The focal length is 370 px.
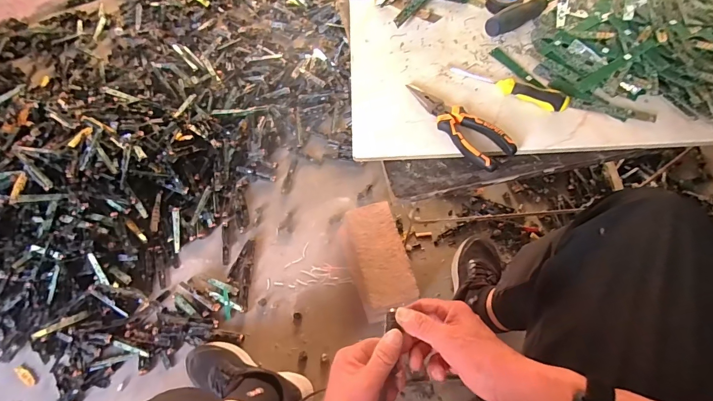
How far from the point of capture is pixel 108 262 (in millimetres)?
772

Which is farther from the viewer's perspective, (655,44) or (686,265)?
(655,44)

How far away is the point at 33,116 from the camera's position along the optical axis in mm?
793

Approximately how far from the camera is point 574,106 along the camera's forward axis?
0.452m

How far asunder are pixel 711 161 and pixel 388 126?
0.826 meters

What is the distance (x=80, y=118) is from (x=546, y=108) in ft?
2.953

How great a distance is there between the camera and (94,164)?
77.1cm

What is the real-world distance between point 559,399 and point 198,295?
0.692 m

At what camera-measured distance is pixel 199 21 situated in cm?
109.9

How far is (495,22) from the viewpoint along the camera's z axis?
48.2 centimetres

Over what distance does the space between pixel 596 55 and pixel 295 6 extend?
92.5 centimetres

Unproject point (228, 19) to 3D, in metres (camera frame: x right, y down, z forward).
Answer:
(-0.393, -0.553, 1.121)

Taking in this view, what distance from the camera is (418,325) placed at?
1.185 ft

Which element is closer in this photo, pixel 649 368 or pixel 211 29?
pixel 649 368

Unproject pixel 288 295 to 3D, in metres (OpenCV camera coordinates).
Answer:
(-0.147, 0.206, 0.794)

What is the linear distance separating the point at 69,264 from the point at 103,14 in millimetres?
812

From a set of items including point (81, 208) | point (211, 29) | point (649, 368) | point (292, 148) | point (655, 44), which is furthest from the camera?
point (211, 29)

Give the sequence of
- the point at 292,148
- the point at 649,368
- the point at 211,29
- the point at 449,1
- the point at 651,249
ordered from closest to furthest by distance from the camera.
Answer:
the point at 649,368
the point at 651,249
the point at 449,1
the point at 292,148
the point at 211,29

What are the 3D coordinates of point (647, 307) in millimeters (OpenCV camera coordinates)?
(270, 99, 342)

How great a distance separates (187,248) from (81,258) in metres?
0.199

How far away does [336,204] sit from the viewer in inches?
34.74

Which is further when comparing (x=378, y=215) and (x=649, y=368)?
(x=378, y=215)

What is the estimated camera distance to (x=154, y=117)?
878mm
